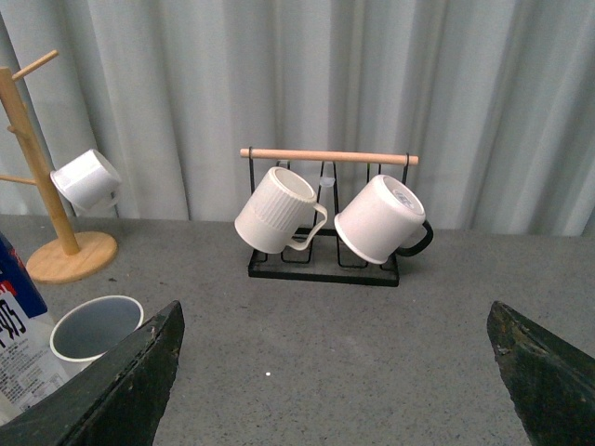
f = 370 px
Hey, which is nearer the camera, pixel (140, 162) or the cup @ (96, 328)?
Between pixel (140, 162) and the cup @ (96, 328), the one closer to the camera is the cup @ (96, 328).

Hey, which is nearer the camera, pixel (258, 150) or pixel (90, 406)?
Between pixel (258, 150) and pixel (90, 406), the one closer to the camera is pixel (90, 406).

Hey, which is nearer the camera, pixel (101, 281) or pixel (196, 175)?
Between pixel (101, 281) and pixel (196, 175), the one closer to the camera is pixel (101, 281).

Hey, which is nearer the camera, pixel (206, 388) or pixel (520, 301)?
Between pixel (206, 388) and pixel (520, 301), the one closer to the camera is pixel (206, 388).

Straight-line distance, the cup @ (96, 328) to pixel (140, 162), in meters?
The direct distance between the cup @ (96, 328) and pixel (140, 162) works out to 0.350 m.

